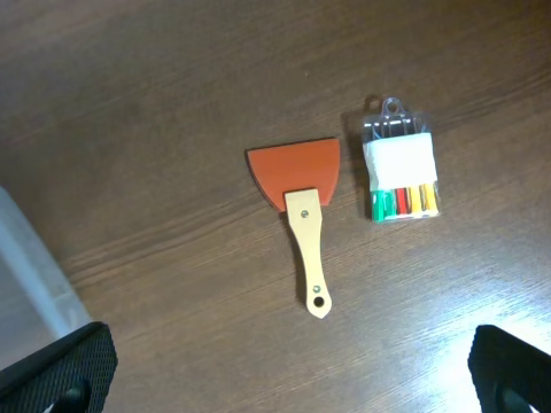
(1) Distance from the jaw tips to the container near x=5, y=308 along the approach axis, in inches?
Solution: 9.1 in
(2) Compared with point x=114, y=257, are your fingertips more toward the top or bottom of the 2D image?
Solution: bottom
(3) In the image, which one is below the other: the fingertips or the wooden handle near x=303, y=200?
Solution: the fingertips
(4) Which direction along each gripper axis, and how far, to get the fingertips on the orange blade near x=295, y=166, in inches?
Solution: 0.2 in to the right / 2.2 in down / 12.0 in forward
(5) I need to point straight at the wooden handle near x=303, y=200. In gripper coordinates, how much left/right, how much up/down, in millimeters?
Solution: 14 mm to the right / 83 mm down
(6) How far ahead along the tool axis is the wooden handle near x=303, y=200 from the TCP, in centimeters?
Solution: 27.8 cm
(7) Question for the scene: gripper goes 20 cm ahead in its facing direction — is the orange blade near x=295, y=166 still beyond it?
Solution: yes
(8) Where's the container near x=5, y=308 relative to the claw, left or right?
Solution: left
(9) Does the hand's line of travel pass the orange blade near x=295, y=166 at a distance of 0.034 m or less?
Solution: no
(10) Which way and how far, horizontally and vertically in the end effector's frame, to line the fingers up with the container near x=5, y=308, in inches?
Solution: 11.7 in to the left / 7.3 in down
